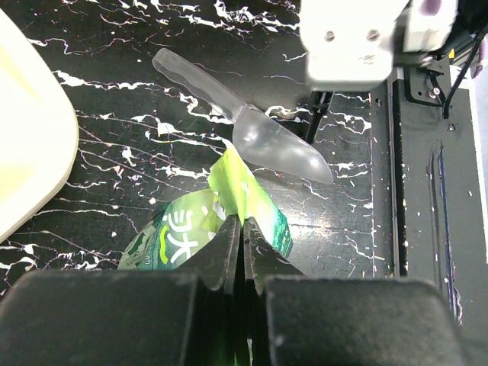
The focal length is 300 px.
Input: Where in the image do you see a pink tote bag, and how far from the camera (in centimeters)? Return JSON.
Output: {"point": null, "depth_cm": null}
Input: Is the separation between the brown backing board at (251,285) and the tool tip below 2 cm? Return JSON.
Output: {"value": null}
Input: left or right of the gripper, the green bag at (200,229)? Return JSON.
Output: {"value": "left"}
